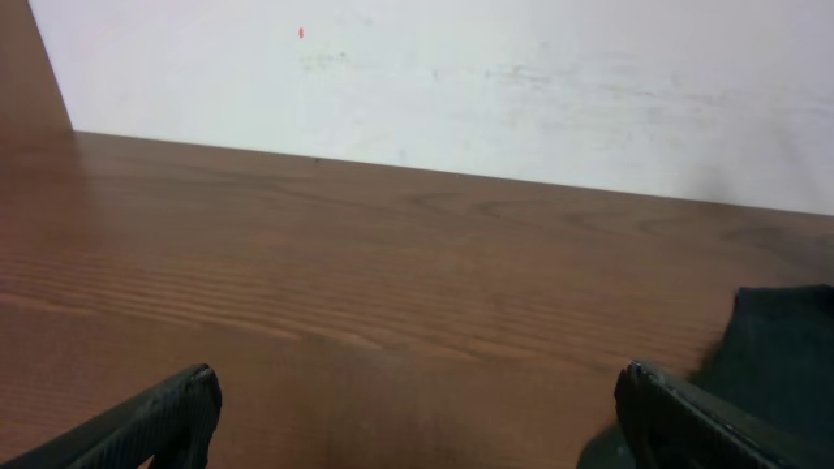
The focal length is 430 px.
How much reach is still needed along the approach axis to get level with the dark fabric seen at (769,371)? Reply in plain English.
I'd say 0.182 m.
How far left or right should I steer the arm to line up with the dark fabric? Reply in plain English.
0.279 m to the right to line up with the dark fabric.
